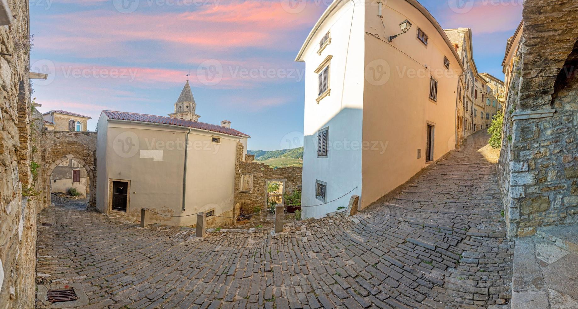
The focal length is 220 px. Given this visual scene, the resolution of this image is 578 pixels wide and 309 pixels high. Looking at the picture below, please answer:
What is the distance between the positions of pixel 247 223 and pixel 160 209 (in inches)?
225

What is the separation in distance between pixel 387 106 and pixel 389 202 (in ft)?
11.1

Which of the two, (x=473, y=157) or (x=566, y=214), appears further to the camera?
(x=473, y=157)

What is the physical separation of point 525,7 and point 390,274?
4.90 meters

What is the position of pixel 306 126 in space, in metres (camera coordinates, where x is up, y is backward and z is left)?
(1.65, -12.82, -1.04)

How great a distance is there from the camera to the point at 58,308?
13.8ft

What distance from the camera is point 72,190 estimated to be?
2020 centimetres

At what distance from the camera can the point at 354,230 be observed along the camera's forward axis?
19.9 feet

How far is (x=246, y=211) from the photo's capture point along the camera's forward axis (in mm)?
16781

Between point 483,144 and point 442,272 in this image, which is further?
point 483,144

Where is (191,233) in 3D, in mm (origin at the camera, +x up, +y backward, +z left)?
(-3058, -8492, 3778)

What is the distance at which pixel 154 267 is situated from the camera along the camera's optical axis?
19.2 ft

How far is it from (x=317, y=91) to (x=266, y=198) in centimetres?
923

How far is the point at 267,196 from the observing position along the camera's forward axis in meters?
17.0

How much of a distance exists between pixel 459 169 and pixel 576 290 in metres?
7.55

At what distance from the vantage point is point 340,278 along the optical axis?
4.35 metres

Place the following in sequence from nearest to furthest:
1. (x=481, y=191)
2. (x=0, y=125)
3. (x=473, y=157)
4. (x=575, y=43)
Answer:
1. (x=0, y=125)
2. (x=575, y=43)
3. (x=481, y=191)
4. (x=473, y=157)

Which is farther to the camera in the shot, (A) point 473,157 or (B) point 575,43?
(A) point 473,157

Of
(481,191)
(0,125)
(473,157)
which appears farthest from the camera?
(473,157)

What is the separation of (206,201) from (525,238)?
539 inches

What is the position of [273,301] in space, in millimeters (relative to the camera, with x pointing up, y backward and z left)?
(-2701, -4020, 292)

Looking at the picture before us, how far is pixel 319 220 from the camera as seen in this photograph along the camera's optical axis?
7.39 meters

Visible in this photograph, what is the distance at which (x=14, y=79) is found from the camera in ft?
11.7
